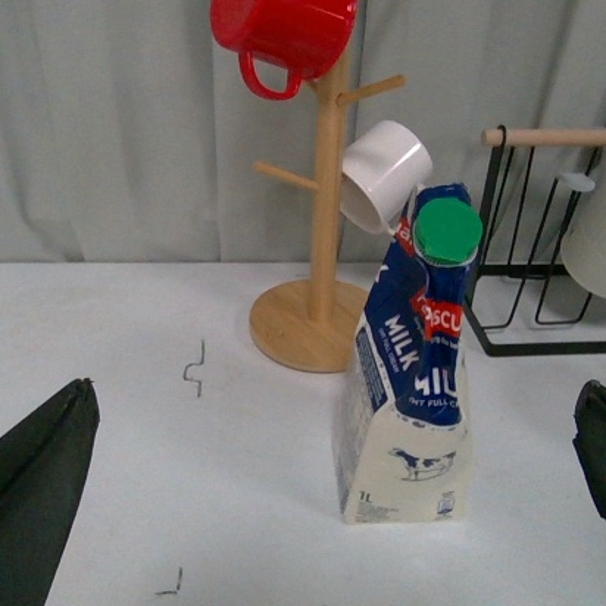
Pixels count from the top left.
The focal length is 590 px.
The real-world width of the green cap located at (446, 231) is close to 2.9 centimeters.
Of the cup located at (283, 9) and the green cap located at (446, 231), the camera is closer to the green cap.
